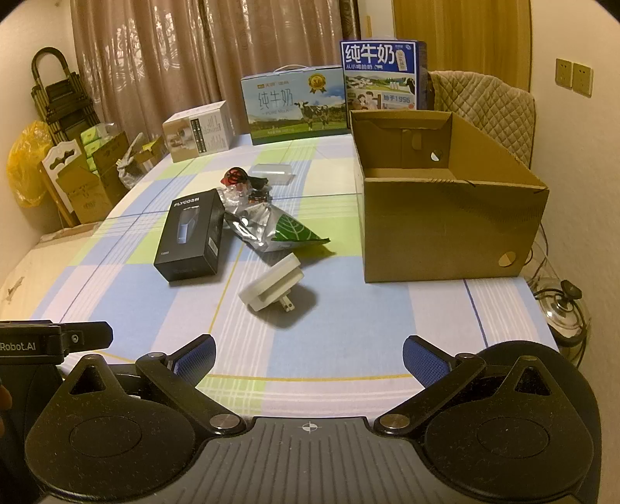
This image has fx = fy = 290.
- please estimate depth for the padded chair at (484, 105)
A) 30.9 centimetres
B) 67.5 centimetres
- B
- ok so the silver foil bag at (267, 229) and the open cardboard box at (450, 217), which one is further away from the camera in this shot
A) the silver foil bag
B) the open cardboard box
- A
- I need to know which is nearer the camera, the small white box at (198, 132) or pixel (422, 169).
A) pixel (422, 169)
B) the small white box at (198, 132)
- A
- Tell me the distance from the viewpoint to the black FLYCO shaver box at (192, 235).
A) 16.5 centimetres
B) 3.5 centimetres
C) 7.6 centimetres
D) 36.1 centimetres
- D
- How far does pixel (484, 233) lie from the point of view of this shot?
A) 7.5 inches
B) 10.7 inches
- B
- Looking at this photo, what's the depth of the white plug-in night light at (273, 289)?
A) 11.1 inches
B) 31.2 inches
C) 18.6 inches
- A
